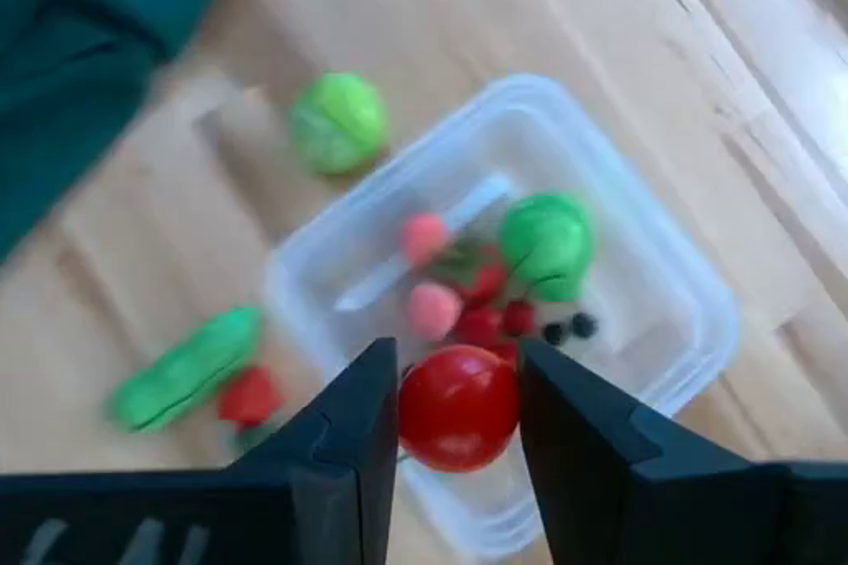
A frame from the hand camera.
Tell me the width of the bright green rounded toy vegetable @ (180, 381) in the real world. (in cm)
2.9
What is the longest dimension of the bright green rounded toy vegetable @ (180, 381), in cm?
8.3
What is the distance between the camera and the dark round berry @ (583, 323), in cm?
30.0
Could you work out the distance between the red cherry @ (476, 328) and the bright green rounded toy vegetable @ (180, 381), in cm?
15.2
